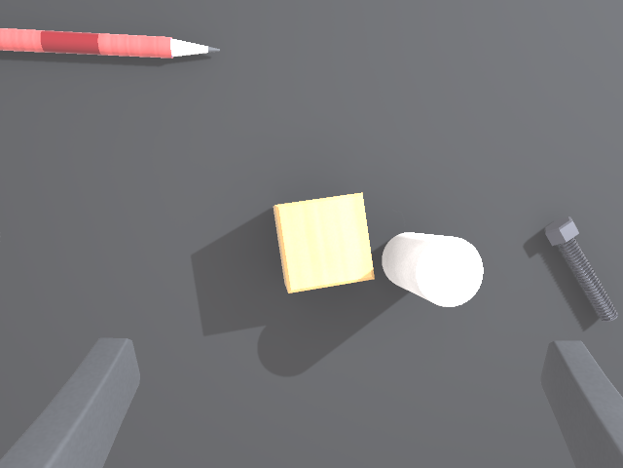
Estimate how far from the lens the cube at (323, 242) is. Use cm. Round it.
19
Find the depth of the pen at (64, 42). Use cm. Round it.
21
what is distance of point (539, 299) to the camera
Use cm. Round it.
24
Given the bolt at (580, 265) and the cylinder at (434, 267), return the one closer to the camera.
cylinder
